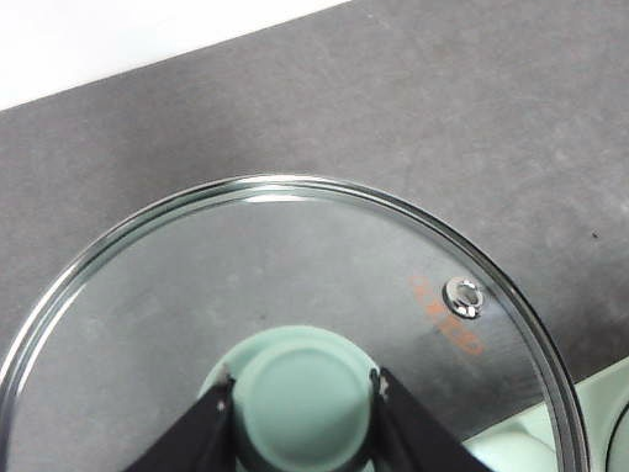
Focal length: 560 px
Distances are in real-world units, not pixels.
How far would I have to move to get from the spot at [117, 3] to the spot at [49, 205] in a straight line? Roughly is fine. About 16 cm apart.
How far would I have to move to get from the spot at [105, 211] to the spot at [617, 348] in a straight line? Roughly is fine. About 38 cm apart.
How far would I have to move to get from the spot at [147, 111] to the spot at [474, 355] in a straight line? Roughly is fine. About 31 cm apart.
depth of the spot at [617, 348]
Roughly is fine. 39 cm from the camera.
